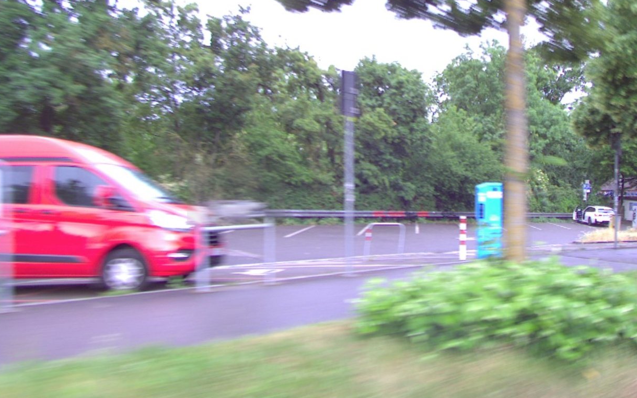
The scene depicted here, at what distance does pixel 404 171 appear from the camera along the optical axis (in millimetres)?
32644

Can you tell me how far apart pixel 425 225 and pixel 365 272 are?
19.1 meters

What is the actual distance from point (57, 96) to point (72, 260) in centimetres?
1094

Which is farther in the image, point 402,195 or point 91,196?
point 402,195

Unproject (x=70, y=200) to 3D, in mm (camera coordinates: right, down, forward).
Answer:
(-3715, 29, 8267)

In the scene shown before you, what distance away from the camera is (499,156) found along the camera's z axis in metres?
34.2

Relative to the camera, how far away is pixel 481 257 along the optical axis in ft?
17.6

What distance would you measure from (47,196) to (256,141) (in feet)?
61.1

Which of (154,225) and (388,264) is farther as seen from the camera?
(388,264)

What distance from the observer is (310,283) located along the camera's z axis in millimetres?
7896

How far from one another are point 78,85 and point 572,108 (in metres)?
15.4

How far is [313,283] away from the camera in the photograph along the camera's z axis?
7.88 meters

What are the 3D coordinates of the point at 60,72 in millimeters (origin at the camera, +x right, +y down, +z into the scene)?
(-8045, -3838, 17260)

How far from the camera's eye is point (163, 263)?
299 inches

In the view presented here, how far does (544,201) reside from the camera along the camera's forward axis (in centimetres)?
3858

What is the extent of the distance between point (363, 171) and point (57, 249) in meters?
21.1

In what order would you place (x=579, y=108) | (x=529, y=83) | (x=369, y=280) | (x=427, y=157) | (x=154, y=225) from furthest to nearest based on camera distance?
(x=427, y=157), (x=579, y=108), (x=369, y=280), (x=154, y=225), (x=529, y=83)

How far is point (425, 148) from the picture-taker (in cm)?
2907

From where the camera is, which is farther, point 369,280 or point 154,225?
point 369,280

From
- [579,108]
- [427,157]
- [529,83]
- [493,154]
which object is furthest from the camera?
[493,154]

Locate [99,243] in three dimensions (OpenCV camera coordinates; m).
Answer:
(-3.06, 0.61, 7.66)

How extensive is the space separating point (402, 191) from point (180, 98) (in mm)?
12887

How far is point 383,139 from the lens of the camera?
3148cm
